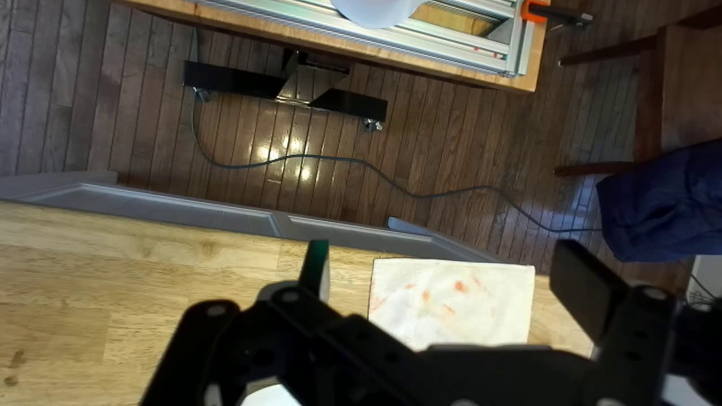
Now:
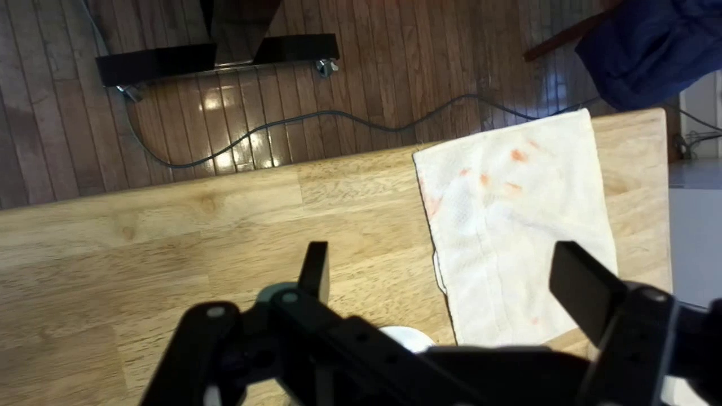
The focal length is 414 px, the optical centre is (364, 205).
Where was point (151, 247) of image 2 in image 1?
[157, 266]
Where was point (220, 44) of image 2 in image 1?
[289, 81]
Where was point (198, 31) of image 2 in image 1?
[276, 60]
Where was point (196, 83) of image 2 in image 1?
[258, 102]
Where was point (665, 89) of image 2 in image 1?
[663, 253]
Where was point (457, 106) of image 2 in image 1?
[477, 193]
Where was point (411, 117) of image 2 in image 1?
[432, 189]
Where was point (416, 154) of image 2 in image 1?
[376, 260]
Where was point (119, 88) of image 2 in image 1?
[195, 88]
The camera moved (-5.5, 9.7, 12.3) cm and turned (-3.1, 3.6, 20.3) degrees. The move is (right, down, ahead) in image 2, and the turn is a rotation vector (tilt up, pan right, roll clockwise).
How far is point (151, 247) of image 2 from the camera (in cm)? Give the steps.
In image 1: (157, 266)
Lens distortion: small
Corrected for the turn = (157, 266) rotated by (3.1, -3.6, -20.3) degrees = (158, 319)
Parallax in y = 319 − 247 = 72 px
Pixels from centre = 319 − 205 = 114 px
Depth = (focal length × move down − pixels from centre × move ahead) ÷ parallax = (414 × 9.7 − 114 × 12.3) ÷ 72 = (4015.8 − 1402.2) ÷ 72 = 2613.6 ÷ 72 = 36.3 cm
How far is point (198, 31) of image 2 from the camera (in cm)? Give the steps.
In image 1: (276, 60)
Lens distortion: small
Corrected for the turn = (276, 60) rotated by (3.1, -3.6, -20.3) degrees = (196, 78)
Parallax in y = 78 − 31 = 47 px
Pixels from centre = 78 − 205 = -127 px
Depth = (focal length × move down − pixels from centre × move ahead) ÷ parallax = (414 × 9.7 − (-127) × 12.3) ÷ 47 = (4015.8 − (-1562.1)) ÷ 47 = 5577.9 ÷ 47 = 118.7 cm
